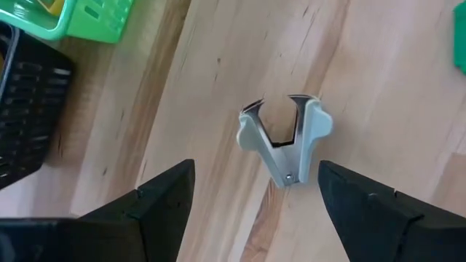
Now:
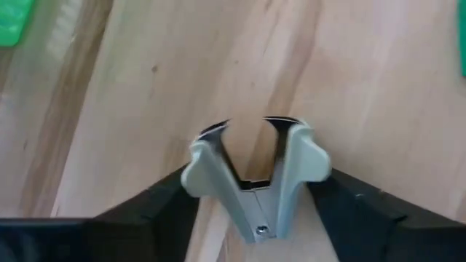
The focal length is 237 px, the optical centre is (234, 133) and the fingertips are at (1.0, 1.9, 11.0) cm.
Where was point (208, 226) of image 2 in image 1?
[256, 176]
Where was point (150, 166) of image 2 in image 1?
[212, 131]
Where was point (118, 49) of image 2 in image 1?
[191, 46]
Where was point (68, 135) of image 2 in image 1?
[153, 109]
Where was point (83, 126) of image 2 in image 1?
[164, 103]
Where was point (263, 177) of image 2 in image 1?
[288, 138]
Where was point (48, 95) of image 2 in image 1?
[138, 79]
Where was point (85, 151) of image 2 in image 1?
[166, 120]
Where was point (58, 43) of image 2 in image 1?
[146, 41]
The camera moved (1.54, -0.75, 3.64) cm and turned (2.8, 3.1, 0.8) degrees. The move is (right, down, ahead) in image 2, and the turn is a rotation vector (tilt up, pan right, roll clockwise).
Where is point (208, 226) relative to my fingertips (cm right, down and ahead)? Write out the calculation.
Match in image 1: (256, 176)
Lens distortion: small
Corrected for the turn = (256, 176) rotated by (-2.8, -3.1, -0.8) degrees = (244, 188)
Parallax in y = 188 - 226 = -38 px
Pixels from centre = 188 - 133 = 55 px
Depth = (focal length * move down - pixels from centre * move ahead) / parallax = (237 * (-0.75) - 55 * 3.64) / (-38) = (-177.75 - 200.2) / (-38) = -377.95 / (-38) = 9.9 cm
Right of the camera = (x - centre x) * depth / focal length = (208 - 234) * 9.9 / 237 = -1.1 cm
Down from the camera = (y - centre y) * depth / focal length = (226 - 133) * 9.9 / 237 = 3.9 cm
From the fingertips = (right, down, depth) - fingertips = (-1.1, 3.9, 9.9) - (1.0, 1.9, 11.0) = (-2.1, 2.0, -1.1) cm
Between the fingers? maybe
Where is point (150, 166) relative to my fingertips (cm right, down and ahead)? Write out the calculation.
Match in image 1: (212, 131)
Lens distortion: small
Corrected for the turn = (212, 131) rotated by (-2.8, -3.1, -0.8) degrees = (199, 143)
Parallax in x = 199 - 150 = 49 px
Pixels from centre = 199 - 234 = -35 px
Depth = (focal length * move right - pixels from centre * move ahead) / parallax = (237 * 1.54 - (-35) * 3.64) / 49 = (364.98 - (-127.4)) / 49 = 492.38 / 49 = 10.0 cm
Right of the camera = (x - centre x) * depth / focal length = (150 - 234) * 10.0 / 237 = -3.5 cm
Down from the camera = (y - centre y) * depth / focal length = (166 - 133) * 10.0 / 237 = 1.4 cm
From the fingertips = (right, down, depth) - fingertips = (-3.5, 1.4, 10.0) - (1.0, 1.9, 11.0) = (-4.5, -0.5, -1.0) cm
Between the fingers? maybe
